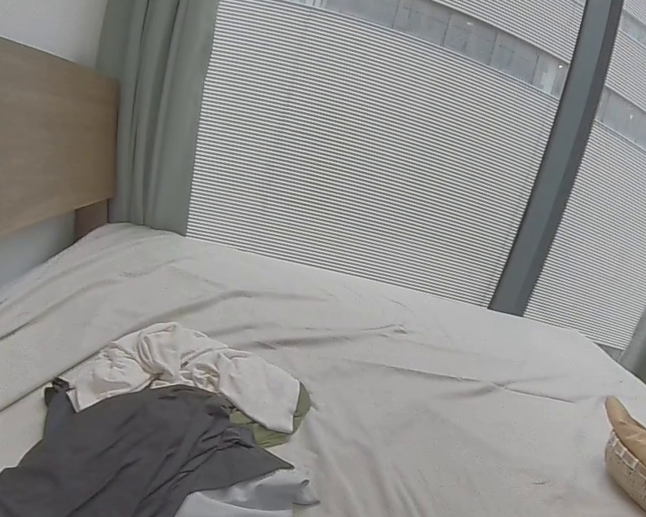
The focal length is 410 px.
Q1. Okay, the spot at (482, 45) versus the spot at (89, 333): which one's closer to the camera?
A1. the spot at (89, 333)

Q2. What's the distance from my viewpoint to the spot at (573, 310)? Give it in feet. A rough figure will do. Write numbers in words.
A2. five feet

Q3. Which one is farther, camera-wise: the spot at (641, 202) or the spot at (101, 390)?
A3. the spot at (641, 202)

